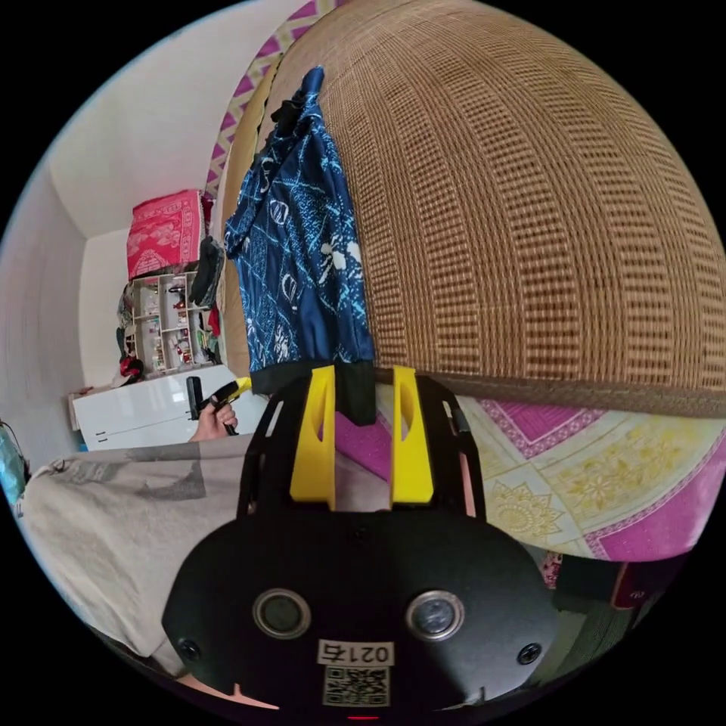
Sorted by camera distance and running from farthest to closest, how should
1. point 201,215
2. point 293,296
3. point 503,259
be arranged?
1. point 201,215
2. point 293,296
3. point 503,259

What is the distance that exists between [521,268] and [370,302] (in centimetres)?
13.0

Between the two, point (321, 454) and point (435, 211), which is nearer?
point (321, 454)

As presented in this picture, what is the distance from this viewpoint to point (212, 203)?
5.213 feet

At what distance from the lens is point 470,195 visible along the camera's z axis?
0.101 meters

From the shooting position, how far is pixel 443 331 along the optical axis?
5.70 inches

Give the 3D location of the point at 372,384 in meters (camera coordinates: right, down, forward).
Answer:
(0.006, 0.014, 0.201)

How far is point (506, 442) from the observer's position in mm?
122

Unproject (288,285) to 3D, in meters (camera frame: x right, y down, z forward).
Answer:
(-0.122, -0.133, 0.307)

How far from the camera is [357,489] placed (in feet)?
0.807

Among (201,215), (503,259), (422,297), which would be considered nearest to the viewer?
(503,259)

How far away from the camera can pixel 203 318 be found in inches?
81.97

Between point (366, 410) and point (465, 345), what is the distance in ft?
0.363

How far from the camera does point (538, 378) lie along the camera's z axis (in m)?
0.101

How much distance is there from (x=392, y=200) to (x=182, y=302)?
280.8 centimetres

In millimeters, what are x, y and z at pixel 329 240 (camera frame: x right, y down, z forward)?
(-40, -142, 208)

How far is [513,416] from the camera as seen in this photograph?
0.117 meters

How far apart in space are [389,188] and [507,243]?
0.369 feet

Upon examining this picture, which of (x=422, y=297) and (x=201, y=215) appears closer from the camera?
(x=422, y=297)

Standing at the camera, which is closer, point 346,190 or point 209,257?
point 346,190

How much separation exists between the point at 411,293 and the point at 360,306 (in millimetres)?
48

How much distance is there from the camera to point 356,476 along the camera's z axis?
10.47 inches

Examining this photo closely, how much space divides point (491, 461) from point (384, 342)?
0.133m
